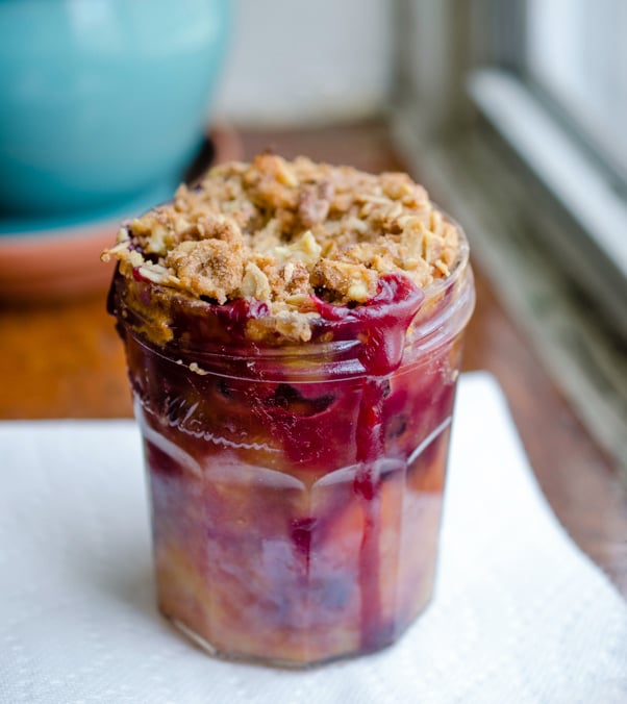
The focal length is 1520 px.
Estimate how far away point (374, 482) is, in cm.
36.5
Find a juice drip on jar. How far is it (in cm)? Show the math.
Position in the image: (370, 425)
Edge pixels: (367, 650), (382, 278)
Apparent size = √((382 - 367)² + (650 - 278)²) = 372 px
Actual size ≈ 8.4 cm
Depth = focal length × actual size / apparent size = 1520 × 8.4 / 372 = 34.3 cm
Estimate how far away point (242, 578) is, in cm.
37.7
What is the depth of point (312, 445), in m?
0.35
